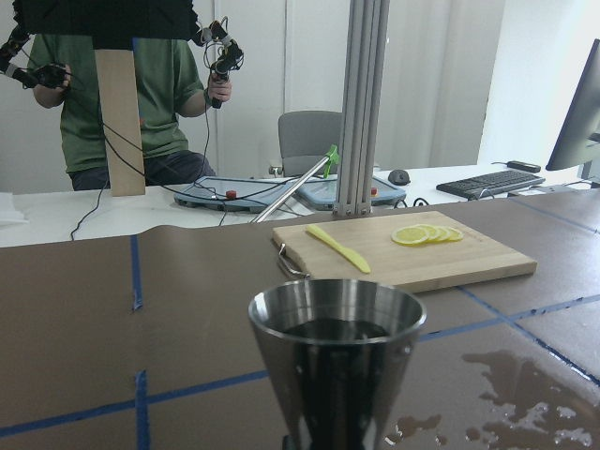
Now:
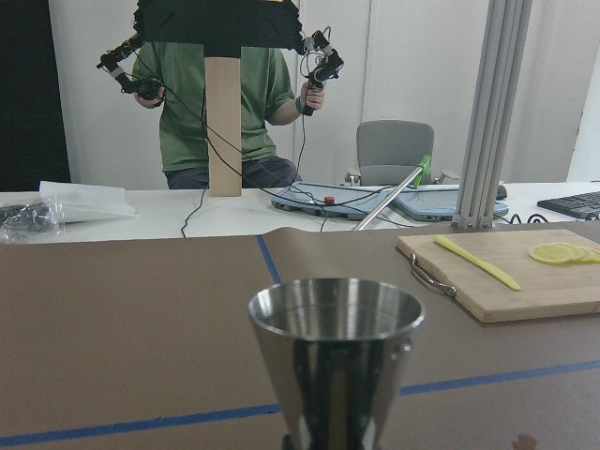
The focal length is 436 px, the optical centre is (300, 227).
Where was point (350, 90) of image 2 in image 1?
[271, 81]
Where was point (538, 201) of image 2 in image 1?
[438, 184]
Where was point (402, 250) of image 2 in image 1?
[276, 242]
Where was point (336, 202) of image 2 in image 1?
[238, 196]
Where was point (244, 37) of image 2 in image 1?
[135, 28]
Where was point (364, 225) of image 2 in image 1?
[262, 217]
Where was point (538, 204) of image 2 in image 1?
[437, 188]
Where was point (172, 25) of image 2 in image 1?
[54, 19]
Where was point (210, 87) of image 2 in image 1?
[103, 82]
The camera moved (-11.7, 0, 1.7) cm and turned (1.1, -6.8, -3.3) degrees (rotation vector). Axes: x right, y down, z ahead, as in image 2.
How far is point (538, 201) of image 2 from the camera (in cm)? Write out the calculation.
Match in image 1: (438, 184)
Lens distortion: small
Without the rotation = (438, 184) rotated by (-1.1, 6.8, 3.3) degrees = (499, 201)
Parallax in x = 499 - 538 = -39 px
Pixels from centre = 499 - 300 = 199 px
Depth = (focal length * move right - pixels from centre * move ahead) / parallax = (436 * (-11.7) - 199 * 1.7) / (-39) = (-5101.2 - 338.3) / (-39) = -5439.5 / (-39) = 139.5 cm
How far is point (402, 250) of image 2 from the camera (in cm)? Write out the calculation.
Match in image 1: (276, 242)
Lens distortion: small
Without the rotation = (276, 242) rotated by (-1.1, 6.8, 3.3) degrees = (327, 250)
Parallax in x = 327 - 402 = -75 px
Pixels from centre = 327 - 300 = 27 px
Depth = (focal length * move right - pixels from centre * move ahead) / parallax = (436 * (-11.7) - 27 * 1.7) / (-75) = (-5101.2 - 45.9) / (-75) = -5147.1 / (-75) = 68.6 cm
